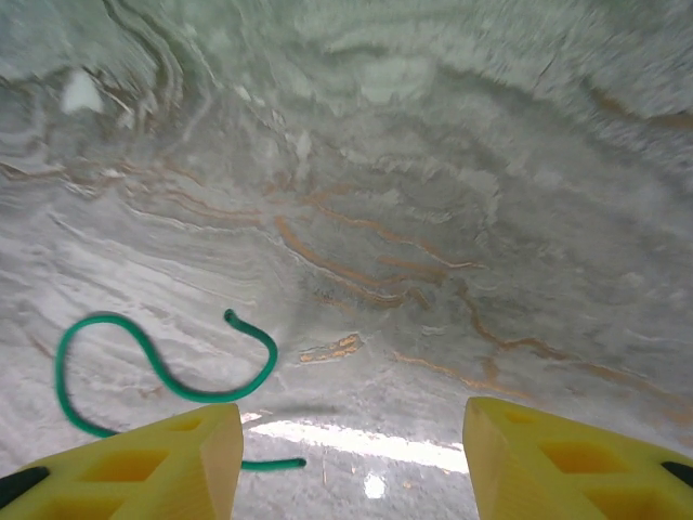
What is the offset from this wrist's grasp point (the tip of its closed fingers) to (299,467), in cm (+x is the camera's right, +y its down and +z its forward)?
(-1.9, 3.9, 5.9)

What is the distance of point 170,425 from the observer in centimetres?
7.9

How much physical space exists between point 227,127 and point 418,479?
140 millimetres

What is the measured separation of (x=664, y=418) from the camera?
0.386ft

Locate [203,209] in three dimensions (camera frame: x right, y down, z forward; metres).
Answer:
(-0.055, -0.019, 0.160)

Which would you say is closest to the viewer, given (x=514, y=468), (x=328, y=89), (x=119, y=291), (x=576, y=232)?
(x=514, y=468)

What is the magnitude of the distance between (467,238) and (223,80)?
10.5 centimetres

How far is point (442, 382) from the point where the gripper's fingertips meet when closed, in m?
0.052

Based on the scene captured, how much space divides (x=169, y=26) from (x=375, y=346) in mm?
143

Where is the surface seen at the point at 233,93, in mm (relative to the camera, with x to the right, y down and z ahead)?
(-42, -61, 154)

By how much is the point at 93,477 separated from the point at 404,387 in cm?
9.4

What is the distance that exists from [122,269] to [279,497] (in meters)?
0.109

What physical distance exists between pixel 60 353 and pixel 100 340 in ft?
0.080

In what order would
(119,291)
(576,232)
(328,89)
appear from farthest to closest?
(119,291) > (328,89) > (576,232)

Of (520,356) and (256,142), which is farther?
(256,142)

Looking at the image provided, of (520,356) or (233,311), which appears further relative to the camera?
(233,311)

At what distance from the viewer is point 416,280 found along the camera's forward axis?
0.449ft

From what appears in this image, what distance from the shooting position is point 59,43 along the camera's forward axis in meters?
0.178

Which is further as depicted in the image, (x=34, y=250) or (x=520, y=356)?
(x=34, y=250)

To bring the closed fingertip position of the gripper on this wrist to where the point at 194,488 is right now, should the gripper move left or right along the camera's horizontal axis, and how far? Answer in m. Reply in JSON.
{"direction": "left", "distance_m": 0.026}

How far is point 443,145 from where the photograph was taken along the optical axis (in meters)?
0.132

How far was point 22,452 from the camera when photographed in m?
0.195

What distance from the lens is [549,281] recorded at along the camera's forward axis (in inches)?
4.92

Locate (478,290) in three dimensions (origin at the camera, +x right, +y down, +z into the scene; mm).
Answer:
(40, 9, 131)

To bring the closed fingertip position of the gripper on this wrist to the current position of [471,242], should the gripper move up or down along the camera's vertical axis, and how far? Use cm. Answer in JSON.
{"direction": "up", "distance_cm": 4.1}

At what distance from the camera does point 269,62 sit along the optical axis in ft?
0.489

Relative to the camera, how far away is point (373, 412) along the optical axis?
0.143 meters
